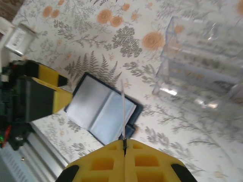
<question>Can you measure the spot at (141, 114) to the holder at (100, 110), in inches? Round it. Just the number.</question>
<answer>3</answer>
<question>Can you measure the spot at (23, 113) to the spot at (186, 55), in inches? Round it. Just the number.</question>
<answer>11</answer>
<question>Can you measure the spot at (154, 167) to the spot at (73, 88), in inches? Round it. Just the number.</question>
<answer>13</answer>
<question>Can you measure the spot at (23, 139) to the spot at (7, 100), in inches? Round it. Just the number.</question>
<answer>9</answer>
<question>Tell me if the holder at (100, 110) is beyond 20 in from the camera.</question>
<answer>no</answer>
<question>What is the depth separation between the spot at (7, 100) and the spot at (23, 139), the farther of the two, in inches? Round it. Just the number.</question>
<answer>6</answer>
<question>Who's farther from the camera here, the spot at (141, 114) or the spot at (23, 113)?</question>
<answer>spot at (141, 114)</answer>
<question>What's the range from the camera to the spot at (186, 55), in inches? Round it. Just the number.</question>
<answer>11</answer>
